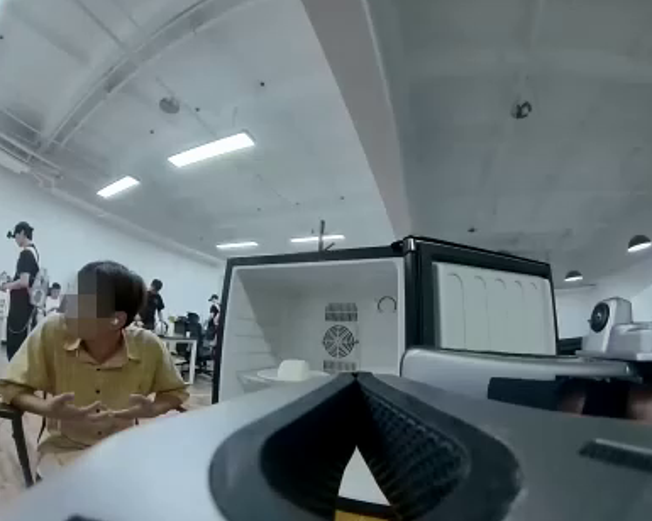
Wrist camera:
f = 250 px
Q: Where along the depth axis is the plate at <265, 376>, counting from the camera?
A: About 49 cm.
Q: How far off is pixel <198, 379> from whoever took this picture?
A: About 359 cm.
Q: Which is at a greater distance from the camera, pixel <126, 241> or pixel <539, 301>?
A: Pixel <126, 241>.
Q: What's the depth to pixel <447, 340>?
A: About 32 cm.
